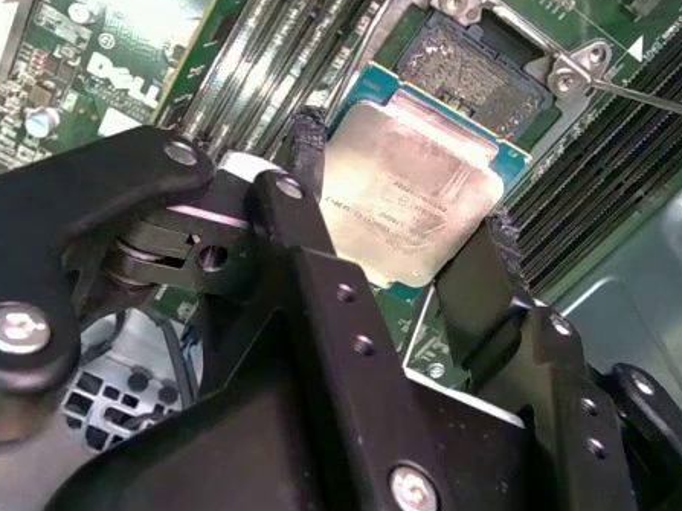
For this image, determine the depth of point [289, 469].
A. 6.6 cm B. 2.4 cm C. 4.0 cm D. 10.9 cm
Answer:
A.
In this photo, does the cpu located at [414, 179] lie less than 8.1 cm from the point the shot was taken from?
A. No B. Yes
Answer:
A.
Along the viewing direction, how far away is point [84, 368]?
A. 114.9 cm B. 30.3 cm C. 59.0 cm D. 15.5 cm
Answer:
B.
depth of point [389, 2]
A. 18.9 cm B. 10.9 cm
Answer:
A.
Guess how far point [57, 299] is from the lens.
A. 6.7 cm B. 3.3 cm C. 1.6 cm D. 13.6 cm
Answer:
A.
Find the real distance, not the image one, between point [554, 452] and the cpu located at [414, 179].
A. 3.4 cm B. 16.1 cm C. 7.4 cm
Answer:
C.
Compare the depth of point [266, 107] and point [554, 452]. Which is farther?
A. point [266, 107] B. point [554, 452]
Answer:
A.
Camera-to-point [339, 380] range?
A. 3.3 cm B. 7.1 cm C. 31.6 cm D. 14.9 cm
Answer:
B.
